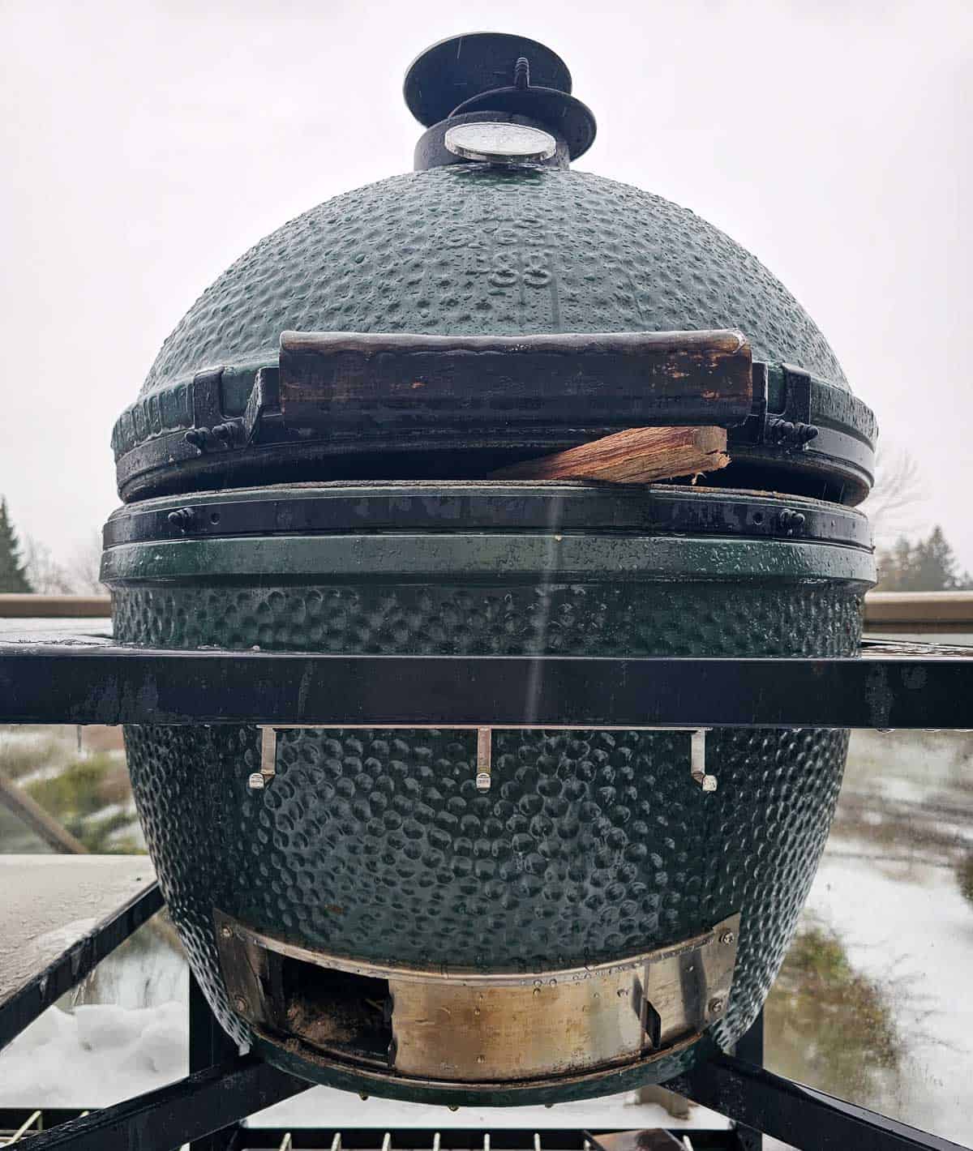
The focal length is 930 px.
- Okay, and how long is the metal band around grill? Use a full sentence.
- In real life, the metal band around grill is about 335 mm long.
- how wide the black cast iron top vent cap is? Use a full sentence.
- The true width of the black cast iron top vent cap is 163 mm.
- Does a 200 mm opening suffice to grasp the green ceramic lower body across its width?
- no
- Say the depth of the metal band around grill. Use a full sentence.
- Relative to the camera, the metal band around grill sits at a depth of 615 mm.
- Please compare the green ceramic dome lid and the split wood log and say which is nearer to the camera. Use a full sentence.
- Out of the green ceramic dome lid and the split wood log, closest to the camera is the split wood log.
